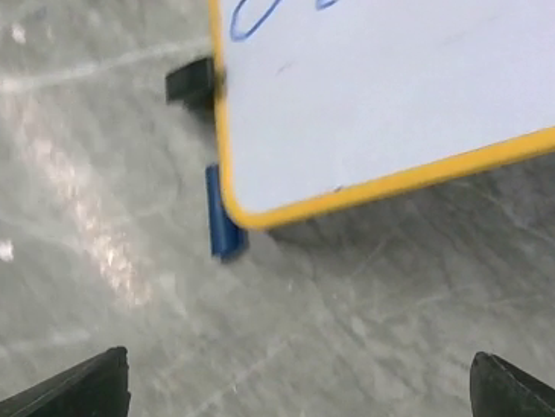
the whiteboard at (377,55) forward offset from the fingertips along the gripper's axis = 11.7cm.
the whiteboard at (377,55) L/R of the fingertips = Right.
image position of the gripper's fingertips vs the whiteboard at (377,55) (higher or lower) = Lower.
